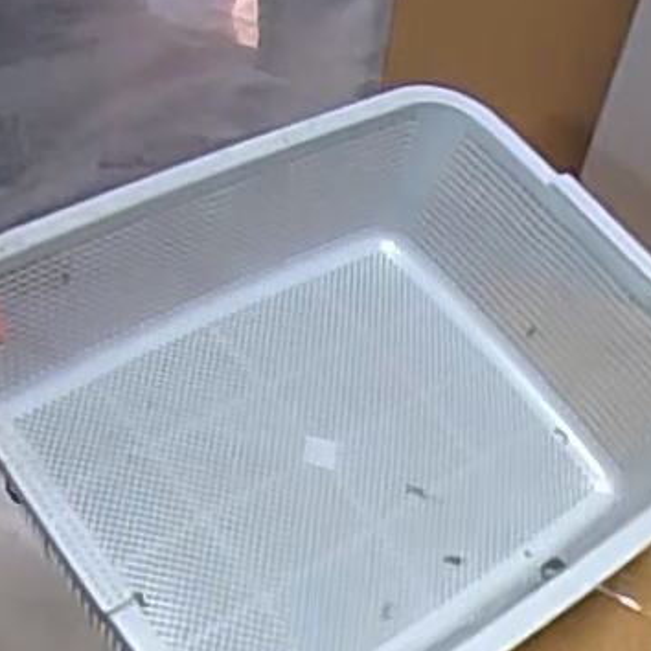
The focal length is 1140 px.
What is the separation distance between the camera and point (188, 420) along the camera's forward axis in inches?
22.52

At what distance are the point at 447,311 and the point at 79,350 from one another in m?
0.227

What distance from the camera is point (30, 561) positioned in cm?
88.6

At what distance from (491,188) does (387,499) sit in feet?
0.613

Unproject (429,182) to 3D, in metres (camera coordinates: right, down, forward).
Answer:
(0.059, -0.082, 0.669)

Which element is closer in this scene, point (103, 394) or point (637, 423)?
point (103, 394)

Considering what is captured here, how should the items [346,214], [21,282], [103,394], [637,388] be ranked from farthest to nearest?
[346,214], [637,388], [103,394], [21,282]

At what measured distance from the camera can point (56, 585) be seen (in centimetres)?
89.2

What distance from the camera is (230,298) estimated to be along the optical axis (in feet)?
2.091

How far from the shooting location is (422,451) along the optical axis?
0.612 meters

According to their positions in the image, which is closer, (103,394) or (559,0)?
(103,394)

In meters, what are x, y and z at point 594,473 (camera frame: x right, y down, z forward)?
(0.148, 0.082, 0.646)

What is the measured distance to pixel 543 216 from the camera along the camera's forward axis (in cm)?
63.7

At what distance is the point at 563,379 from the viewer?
65.9 centimetres

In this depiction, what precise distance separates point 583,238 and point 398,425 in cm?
14.0

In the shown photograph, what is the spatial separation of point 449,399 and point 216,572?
7.11 inches

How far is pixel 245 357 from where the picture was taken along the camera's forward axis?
24.26 inches

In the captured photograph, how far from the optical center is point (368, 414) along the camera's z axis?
617 millimetres

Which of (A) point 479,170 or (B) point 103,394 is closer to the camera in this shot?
(B) point 103,394

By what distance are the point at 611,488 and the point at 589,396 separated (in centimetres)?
5.2

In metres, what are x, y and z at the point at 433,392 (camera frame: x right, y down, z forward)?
(0.059, 0.038, 0.643)

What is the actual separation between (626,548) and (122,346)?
0.261 metres

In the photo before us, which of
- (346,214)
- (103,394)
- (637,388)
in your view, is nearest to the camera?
(103,394)
